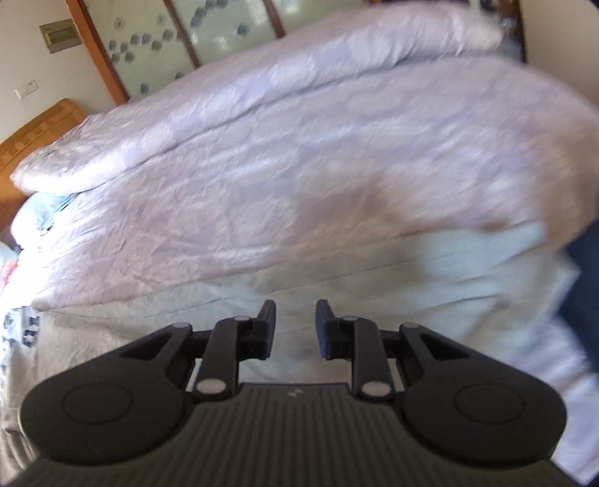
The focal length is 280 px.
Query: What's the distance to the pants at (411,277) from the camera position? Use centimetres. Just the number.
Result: 19
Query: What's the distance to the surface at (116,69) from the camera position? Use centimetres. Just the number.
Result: 159
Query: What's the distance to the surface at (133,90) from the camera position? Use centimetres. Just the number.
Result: 175
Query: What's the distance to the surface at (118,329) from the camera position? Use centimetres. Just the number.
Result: 25
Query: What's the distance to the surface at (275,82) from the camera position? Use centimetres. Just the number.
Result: 58
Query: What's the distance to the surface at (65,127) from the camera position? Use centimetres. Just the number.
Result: 116
